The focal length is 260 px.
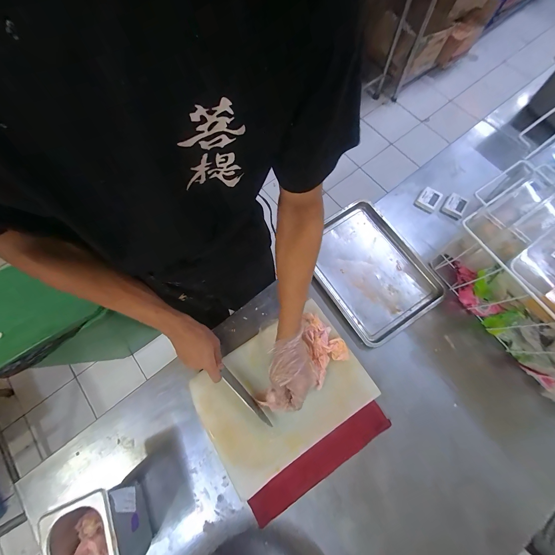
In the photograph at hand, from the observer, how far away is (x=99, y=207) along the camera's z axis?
36.4 centimetres

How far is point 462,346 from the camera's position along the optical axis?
23.19 inches

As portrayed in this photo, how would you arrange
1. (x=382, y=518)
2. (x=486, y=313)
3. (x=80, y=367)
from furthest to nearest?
(x=80, y=367)
(x=486, y=313)
(x=382, y=518)

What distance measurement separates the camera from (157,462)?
0.542 meters

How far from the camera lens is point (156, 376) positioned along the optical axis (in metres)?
0.566

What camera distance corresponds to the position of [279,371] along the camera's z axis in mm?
469

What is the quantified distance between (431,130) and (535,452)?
1935mm

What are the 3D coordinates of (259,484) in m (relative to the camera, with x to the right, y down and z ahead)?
(-0.037, 0.415, 0.520)

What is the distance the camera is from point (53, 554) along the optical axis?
39.0 centimetres

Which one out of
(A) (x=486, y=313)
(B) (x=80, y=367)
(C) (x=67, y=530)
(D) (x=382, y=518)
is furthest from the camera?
(B) (x=80, y=367)

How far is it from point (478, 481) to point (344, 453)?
0.249 metres

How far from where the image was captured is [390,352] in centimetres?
59.0

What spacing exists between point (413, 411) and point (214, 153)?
62.3 cm

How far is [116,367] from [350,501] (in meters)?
1.265

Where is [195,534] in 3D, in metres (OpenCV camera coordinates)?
(-0.158, 0.494, 0.499)

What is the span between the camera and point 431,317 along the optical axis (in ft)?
1.968

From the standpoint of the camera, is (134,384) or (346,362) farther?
(134,384)

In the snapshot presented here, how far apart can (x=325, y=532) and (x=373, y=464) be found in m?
0.153

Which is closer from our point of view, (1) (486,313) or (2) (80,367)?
(1) (486,313)

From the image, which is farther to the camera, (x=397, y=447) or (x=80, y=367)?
(x=80, y=367)

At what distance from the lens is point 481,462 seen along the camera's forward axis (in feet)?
1.661

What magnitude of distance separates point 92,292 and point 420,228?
2.376 ft

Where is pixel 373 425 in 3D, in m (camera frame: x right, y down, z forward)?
(0.199, 0.308, 0.539)
